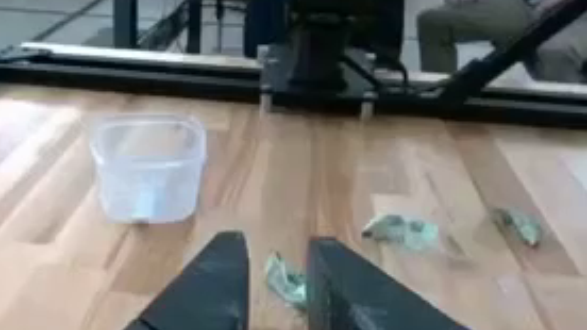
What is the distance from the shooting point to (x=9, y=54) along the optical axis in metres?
0.80

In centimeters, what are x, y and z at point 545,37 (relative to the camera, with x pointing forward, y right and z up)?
(74.9, 26.2, 13.4)

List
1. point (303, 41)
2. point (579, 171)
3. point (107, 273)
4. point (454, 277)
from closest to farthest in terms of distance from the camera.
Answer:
point (107, 273)
point (454, 277)
point (579, 171)
point (303, 41)

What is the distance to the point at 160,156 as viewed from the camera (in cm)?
54.5

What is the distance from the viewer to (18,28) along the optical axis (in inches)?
151.42

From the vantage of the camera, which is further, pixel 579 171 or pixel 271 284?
pixel 579 171

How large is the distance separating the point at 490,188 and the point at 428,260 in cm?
15.1

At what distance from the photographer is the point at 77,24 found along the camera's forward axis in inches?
142.53

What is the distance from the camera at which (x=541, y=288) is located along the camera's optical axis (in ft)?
1.52

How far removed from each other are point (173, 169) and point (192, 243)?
54 mm

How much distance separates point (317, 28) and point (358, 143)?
0.14m

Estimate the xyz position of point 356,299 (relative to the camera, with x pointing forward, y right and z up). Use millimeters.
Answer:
(84, 7, -16)

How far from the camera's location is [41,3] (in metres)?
4.46

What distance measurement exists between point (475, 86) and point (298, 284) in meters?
0.41

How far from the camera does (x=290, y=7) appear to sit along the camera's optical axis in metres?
0.72

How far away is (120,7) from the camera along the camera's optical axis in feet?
5.79

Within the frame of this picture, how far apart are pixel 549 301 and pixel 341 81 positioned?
1.212 feet

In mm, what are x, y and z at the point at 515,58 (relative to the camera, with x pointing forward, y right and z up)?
(758, 233, 114)

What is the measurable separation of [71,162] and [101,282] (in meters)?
0.19

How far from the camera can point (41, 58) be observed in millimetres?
796

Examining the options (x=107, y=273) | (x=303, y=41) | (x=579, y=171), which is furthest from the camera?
(x=303, y=41)

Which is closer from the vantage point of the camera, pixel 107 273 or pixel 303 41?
pixel 107 273
